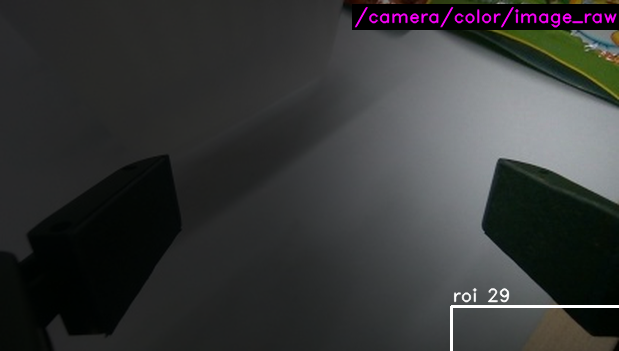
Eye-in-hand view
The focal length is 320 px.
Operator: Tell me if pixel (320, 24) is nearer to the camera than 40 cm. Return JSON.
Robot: {"value": true}
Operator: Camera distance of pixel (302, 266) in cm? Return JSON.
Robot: {"value_cm": 13.7}
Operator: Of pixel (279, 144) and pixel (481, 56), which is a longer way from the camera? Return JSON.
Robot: {"value": "pixel (481, 56)"}
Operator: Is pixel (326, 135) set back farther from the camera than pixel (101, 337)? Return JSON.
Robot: {"value": true}
